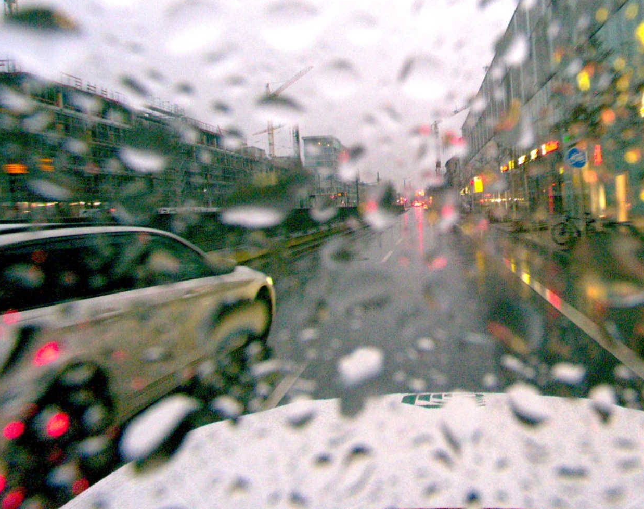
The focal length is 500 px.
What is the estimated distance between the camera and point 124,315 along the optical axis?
370 centimetres

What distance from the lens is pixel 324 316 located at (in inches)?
295

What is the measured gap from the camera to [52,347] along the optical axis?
3.11 meters

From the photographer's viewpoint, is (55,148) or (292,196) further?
(55,148)

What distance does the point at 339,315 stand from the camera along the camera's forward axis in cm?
757

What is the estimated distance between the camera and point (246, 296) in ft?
18.2

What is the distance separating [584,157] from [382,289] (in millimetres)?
7299

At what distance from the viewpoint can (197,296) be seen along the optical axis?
4.62m

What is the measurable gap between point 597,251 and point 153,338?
1229 centimetres

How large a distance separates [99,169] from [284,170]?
4702 centimetres

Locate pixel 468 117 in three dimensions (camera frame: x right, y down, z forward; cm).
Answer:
(1220, -1112, 3946)

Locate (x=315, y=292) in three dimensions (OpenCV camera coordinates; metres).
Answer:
(-0.01, 0.68, 9.65)

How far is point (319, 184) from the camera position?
5518cm

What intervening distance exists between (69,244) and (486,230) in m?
40.0

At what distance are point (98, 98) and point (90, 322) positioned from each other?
86859mm

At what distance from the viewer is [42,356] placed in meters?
3.04

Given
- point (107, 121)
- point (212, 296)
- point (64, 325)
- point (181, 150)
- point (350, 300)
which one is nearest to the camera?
point (64, 325)

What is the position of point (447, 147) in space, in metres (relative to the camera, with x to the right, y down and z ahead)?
(10.57, -8.81, 40.47)

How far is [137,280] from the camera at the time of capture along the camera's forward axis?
3761 mm

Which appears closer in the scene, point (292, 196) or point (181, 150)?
point (181, 150)

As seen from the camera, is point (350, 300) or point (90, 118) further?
point (90, 118)

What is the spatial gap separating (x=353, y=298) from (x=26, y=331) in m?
6.11

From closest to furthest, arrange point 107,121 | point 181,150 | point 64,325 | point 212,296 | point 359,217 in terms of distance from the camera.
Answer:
point 64,325
point 212,296
point 181,150
point 359,217
point 107,121
